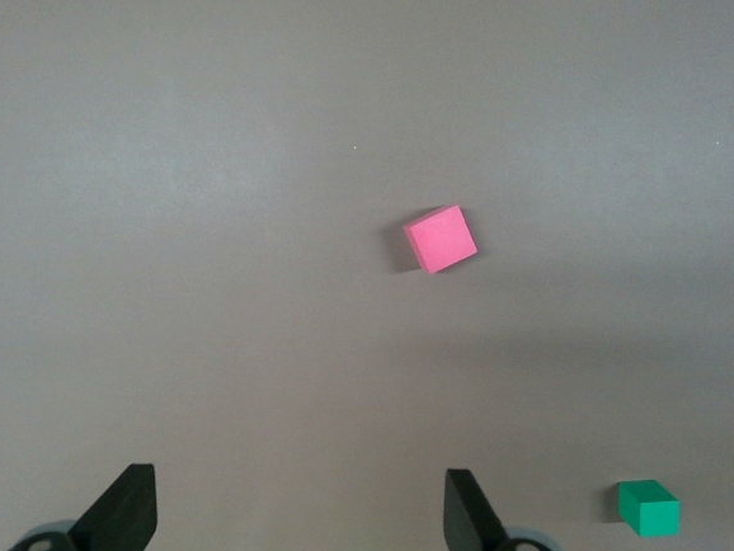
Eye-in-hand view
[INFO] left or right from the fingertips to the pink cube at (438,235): right
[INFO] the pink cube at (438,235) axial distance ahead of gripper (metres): 0.40
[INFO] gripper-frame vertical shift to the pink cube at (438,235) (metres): up: 0.11
